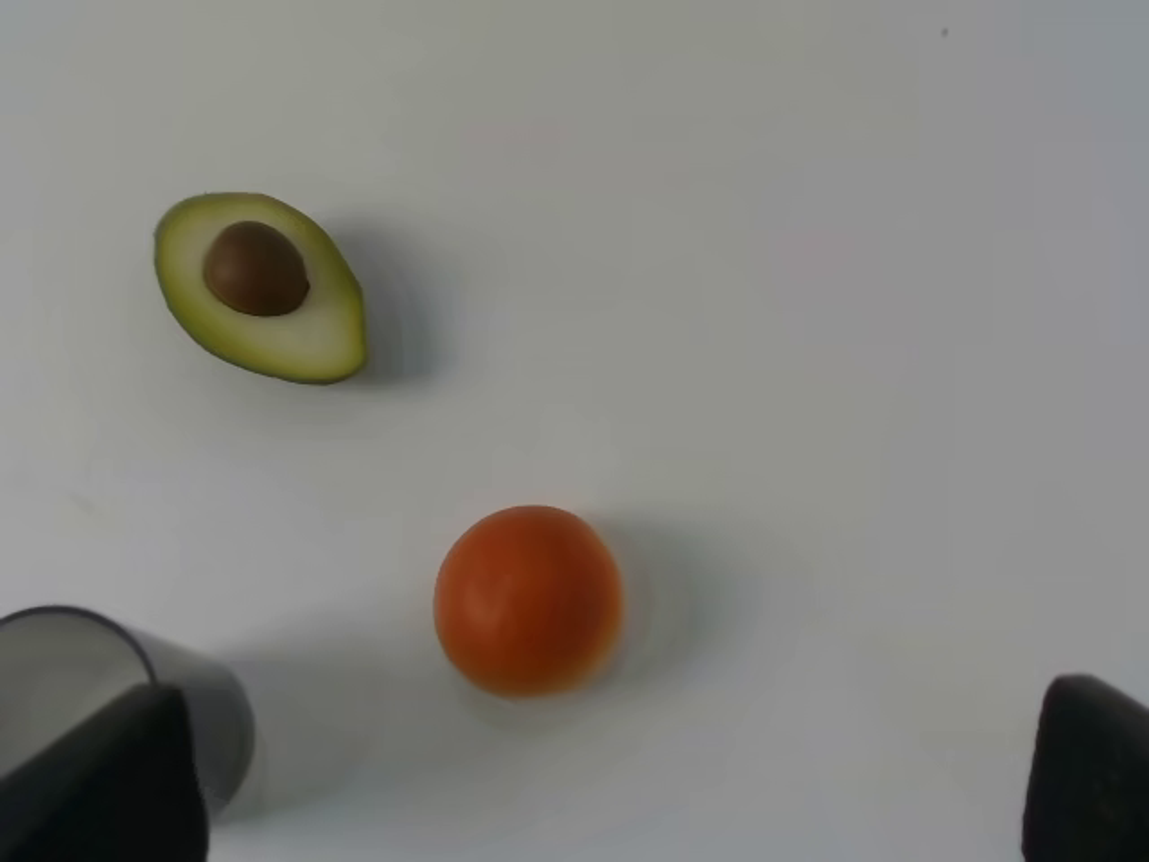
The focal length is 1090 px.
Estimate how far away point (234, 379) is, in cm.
44.9
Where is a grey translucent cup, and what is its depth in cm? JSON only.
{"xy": [108, 665], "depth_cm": 33.7}
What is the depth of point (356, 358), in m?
0.424
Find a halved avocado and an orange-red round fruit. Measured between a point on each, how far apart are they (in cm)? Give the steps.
Halved avocado: at (263, 288), depth ≈ 41.0 cm
Orange-red round fruit: at (530, 598), depth ≈ 36.0 cm
Gap in the image plane ≈ 14.9 cm
Depth gap = 41.0 - 36.0 = 5.0 cm
Straight-line distance = √(gap in the image plane² + depth gap²) = √(14.9² + 5.0²) = 15.7 cm
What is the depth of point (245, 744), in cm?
38.1
